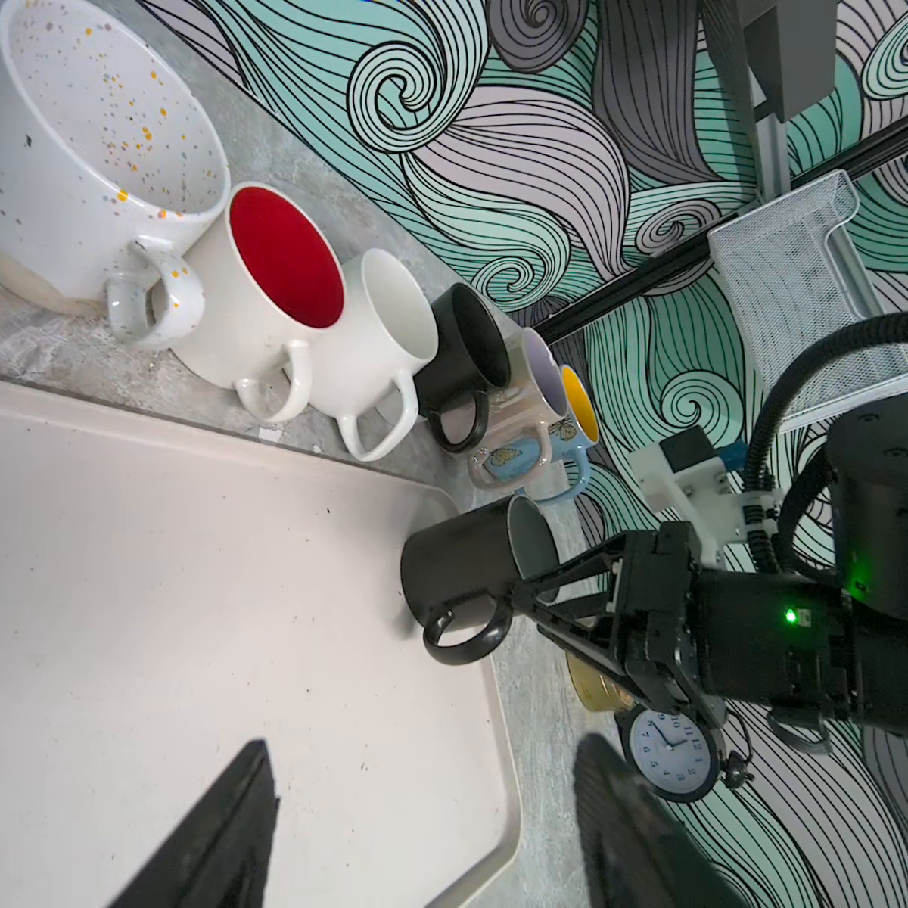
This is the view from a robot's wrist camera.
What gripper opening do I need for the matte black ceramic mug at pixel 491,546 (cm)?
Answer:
11.7 cm
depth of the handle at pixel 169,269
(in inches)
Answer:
8.1 in
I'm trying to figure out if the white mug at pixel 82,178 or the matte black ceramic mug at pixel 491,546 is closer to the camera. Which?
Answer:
the white mug
